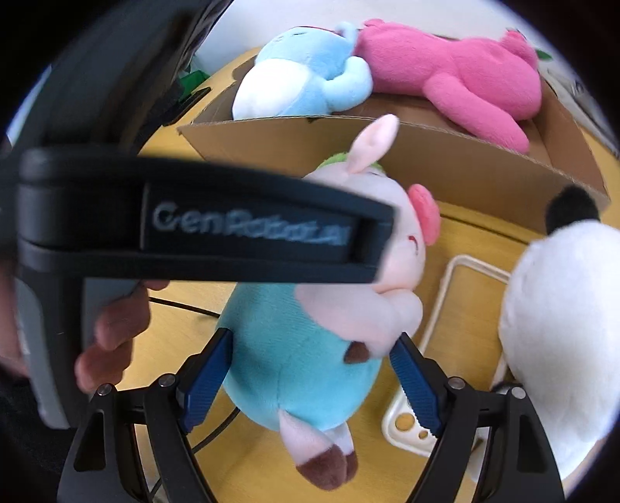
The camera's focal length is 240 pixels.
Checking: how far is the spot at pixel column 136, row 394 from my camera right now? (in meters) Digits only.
0.064
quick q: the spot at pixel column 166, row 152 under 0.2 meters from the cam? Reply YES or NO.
NO.
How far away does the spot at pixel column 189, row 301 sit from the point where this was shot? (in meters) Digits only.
0.223
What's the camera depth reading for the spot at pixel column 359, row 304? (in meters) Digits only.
0.093
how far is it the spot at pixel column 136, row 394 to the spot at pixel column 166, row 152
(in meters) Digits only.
0.501
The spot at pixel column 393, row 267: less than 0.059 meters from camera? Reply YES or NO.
NO.
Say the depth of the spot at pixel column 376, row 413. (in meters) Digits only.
0.143
